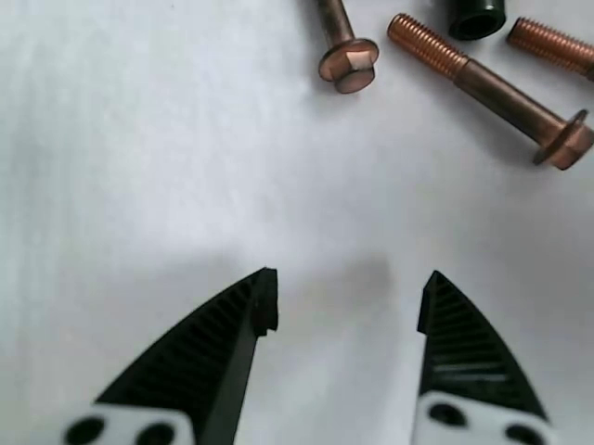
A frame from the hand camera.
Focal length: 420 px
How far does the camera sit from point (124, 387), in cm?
approximately 8.1 cm
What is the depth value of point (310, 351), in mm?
approximately 133 mm
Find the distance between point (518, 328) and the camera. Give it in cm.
approximately 12.9 cm
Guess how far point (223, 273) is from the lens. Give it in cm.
approximately 13.9 cm
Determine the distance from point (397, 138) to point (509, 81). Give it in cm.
approximately 4.2 cm
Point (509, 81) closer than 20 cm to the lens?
yes
